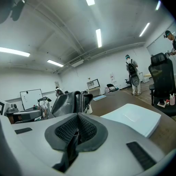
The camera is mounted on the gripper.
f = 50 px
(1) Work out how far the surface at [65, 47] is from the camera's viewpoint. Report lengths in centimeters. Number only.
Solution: 230.5
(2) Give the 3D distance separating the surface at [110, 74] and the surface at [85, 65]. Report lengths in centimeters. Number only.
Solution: 203.0
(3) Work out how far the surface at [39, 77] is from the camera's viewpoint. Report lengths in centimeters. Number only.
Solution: 246.7
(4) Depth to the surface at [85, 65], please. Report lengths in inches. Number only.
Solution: 154.7
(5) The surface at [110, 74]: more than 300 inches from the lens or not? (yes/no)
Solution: No
